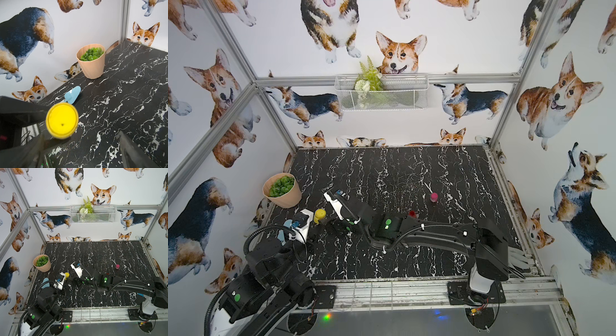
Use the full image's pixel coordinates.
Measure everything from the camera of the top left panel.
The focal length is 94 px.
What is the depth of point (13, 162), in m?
0.06
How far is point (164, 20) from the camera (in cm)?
45.6
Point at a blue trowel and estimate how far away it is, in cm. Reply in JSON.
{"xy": [73, 94], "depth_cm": 44.3}
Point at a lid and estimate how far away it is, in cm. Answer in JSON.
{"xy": [62, 120], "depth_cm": 8.9}
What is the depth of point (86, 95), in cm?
44.0
